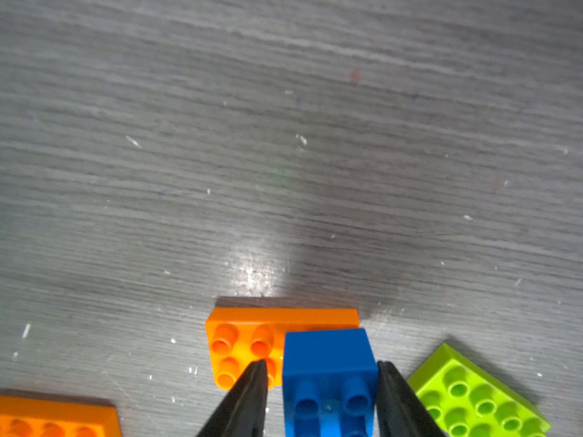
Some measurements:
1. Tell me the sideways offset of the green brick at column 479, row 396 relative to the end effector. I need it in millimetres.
Right by 63 millimetres
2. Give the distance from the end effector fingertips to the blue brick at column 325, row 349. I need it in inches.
About 0.4 inches
